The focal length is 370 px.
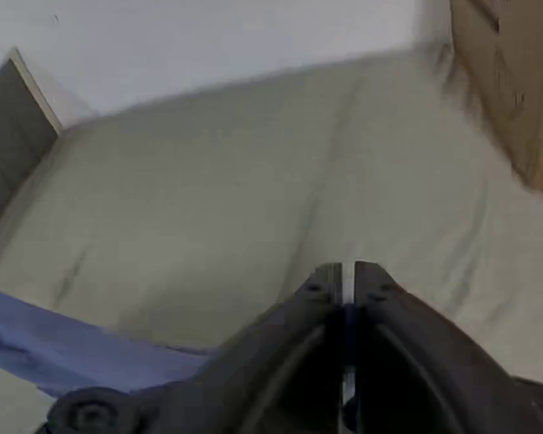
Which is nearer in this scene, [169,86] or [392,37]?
[392,37]

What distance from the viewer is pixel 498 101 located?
1.926 feet

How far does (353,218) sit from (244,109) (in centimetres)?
50.2

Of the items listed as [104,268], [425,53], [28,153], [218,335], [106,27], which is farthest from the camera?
[28,153]

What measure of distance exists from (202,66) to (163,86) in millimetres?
176

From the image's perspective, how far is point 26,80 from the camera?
3.895ft

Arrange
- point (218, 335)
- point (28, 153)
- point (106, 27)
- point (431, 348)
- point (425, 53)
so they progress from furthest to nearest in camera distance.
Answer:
1. point (28, 153)
2. point (106, 27)
3. point (425, 53)
4. point (218, 335)
5. point (431, 348)

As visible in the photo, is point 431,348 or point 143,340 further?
point 143,340

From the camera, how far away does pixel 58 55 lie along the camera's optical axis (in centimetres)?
112.8

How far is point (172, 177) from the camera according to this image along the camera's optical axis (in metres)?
0.87

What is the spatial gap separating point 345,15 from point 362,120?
353mm

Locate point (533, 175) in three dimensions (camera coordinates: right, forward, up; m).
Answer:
(0.423, 0.491, 0.046)

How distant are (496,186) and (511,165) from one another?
0.06 metres

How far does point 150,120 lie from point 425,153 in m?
0.85

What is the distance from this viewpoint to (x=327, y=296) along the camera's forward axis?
0.10 metres

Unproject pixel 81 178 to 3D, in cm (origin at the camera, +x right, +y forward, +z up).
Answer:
(-57.3, 102.6, 8.2)

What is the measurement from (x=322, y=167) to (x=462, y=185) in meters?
0.28

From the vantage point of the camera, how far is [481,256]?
1.591ft

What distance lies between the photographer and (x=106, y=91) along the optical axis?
1.22 m

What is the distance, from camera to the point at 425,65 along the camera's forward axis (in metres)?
0.83

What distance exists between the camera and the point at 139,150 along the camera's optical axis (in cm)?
101.1

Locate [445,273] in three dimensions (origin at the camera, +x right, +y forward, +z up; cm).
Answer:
(24.6, 49.6, -9.2)

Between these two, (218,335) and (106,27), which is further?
(106,27)
